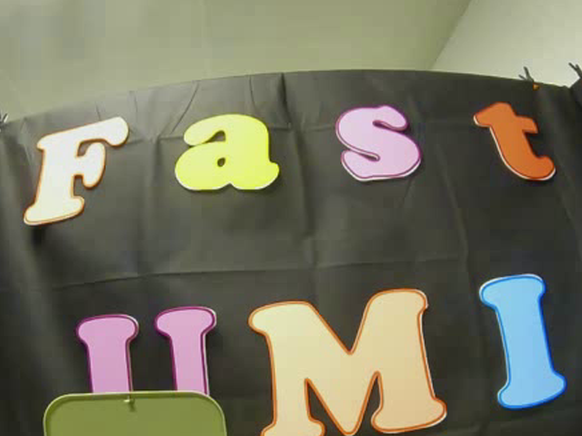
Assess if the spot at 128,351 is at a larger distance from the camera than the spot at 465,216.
No
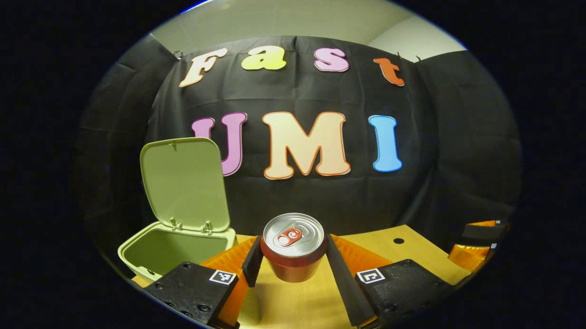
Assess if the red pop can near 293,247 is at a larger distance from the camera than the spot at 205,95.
No
